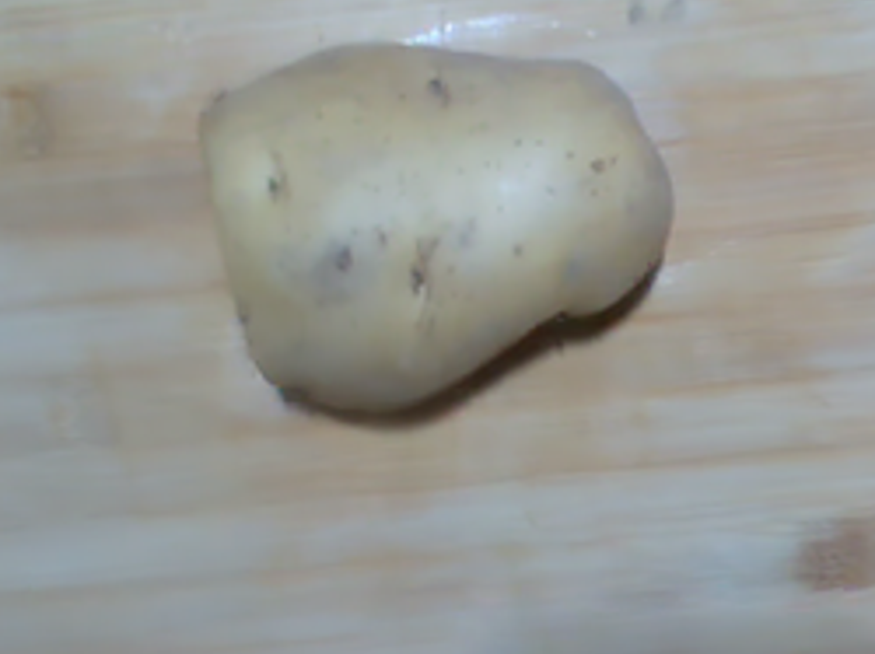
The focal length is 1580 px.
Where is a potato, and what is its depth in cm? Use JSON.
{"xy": [435, 180], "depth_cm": 34.8}
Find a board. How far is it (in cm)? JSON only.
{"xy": [778, 512], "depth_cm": 41.2}
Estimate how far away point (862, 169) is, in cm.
40.9
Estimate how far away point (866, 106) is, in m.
0.409
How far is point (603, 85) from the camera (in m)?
0.366
